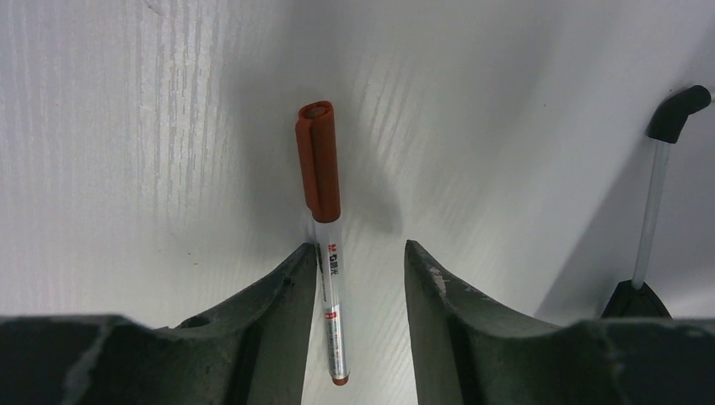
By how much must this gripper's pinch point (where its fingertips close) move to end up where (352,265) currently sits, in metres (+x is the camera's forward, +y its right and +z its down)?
(0.010, -0.003, 0.008)

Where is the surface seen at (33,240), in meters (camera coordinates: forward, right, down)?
(0.123, -0.113, 0.013)

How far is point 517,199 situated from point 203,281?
5.43 inches

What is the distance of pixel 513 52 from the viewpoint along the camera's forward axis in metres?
0.128

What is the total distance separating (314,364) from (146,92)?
145 millimetres

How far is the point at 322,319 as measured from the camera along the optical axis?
0.171 m

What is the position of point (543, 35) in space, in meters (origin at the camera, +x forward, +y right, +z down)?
(0.128, 0.064, -0.059)

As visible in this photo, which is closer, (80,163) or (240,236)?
(80,163)

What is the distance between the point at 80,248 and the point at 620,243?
0.247 metres

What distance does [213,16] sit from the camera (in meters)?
0.103

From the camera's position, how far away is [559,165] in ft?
0.518

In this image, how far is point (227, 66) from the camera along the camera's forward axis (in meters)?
0.110

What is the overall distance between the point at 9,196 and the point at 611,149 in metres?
0.228

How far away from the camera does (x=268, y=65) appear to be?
11.3cm

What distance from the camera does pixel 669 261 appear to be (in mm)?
210

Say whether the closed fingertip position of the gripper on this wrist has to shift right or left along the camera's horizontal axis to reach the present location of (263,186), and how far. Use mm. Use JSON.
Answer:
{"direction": "left", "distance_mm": 34}

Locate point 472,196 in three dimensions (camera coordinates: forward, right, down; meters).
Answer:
(0.155, 0.047, -0.003)

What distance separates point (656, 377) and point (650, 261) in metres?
0.224

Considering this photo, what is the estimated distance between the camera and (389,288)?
171 mm

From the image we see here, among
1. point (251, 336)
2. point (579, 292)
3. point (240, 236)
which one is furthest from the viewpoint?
point (579, 292)

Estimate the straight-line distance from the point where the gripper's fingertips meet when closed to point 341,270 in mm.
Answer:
14

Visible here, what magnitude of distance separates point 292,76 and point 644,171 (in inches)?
6.59

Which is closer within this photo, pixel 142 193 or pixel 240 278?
pixel 142 193

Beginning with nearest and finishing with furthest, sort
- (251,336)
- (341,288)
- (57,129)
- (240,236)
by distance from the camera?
(251,336), (57,129), (240,236), (341,288)

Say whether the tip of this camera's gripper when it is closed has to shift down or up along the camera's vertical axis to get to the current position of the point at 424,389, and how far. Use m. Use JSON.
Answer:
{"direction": "down", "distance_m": 0.033}

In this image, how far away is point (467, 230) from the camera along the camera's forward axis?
16.4cm
